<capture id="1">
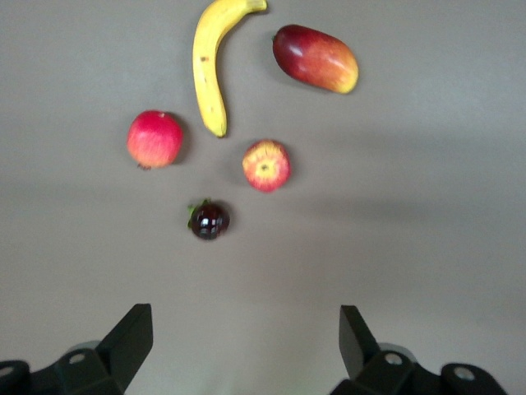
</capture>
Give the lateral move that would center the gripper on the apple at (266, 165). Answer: Right 11 millimeters.
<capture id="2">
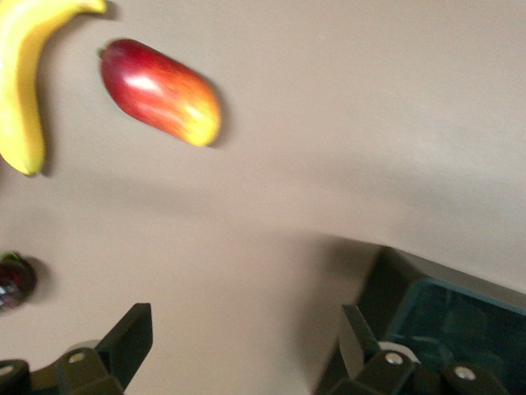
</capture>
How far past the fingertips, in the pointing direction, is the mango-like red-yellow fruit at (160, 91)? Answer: Approximately 122 millimeters.
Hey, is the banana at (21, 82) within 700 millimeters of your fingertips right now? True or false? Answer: True.
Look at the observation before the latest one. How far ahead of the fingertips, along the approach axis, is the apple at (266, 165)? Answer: Approximately 276 millimeters.
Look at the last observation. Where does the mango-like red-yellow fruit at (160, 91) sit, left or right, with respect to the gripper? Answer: Left.
